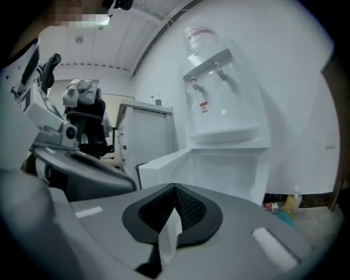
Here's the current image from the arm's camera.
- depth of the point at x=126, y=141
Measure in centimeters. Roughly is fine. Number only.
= 60
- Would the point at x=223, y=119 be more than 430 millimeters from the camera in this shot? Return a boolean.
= False
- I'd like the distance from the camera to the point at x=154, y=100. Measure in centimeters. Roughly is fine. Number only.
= 84
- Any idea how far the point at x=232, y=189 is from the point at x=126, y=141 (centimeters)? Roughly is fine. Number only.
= 73
